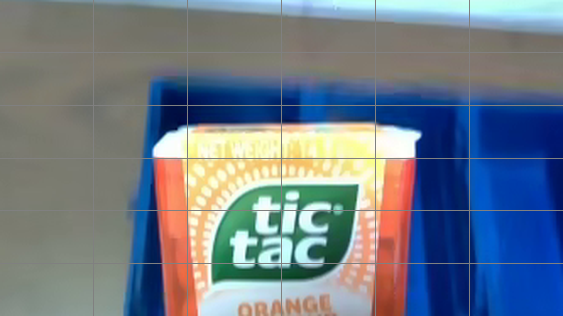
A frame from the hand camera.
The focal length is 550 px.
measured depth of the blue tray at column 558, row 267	39 centimeters
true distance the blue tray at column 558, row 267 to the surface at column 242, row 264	38 centimeters
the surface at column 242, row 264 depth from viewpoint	8 centimeters
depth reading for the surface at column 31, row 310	35 centimeters
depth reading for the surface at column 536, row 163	41 centimeters
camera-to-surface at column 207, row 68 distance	43 centimeters
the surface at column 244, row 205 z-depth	8 centimeters
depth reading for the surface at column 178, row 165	8 centimeters
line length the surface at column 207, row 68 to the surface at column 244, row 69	3 centimeters
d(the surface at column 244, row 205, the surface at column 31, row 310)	33 centimeters
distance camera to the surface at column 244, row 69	44 centimeters
